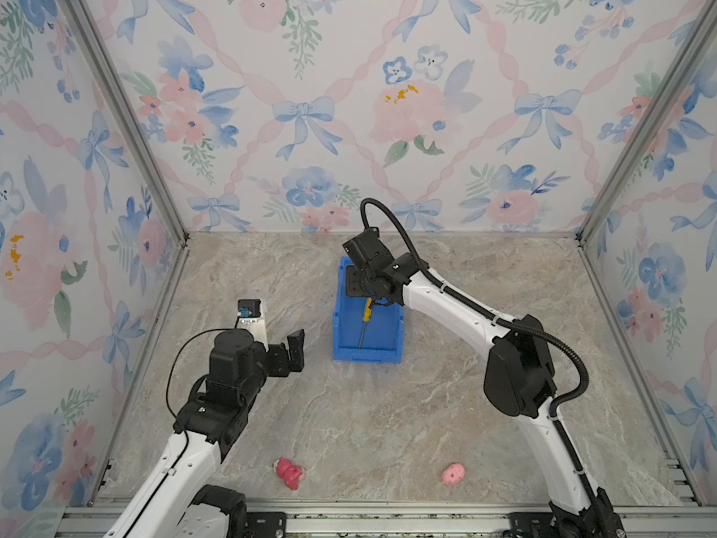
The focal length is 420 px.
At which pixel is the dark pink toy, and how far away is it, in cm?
(291, 474), 79.0 cm
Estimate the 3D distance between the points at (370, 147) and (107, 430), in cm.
88.3
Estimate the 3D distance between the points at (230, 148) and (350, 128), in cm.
30.2
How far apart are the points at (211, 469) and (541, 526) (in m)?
0.592
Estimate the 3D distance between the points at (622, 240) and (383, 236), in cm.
63.1
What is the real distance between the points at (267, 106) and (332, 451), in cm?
76.5
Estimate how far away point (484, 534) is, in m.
0.775
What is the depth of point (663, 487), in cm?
81.1
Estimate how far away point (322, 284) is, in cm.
111.3
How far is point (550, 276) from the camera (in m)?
1.131
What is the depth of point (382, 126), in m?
1.000
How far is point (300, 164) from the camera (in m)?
1.080
